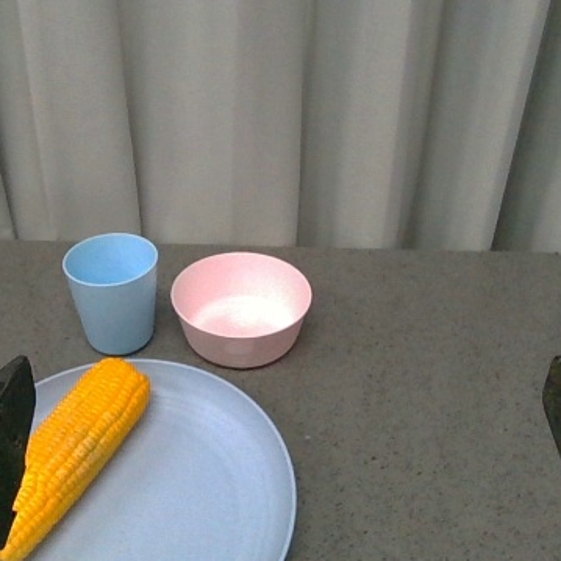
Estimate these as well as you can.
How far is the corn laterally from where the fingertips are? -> 10.4 centimetres to the left
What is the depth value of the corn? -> 38.2 centimetres
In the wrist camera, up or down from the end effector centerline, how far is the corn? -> 23.6 centimetres down
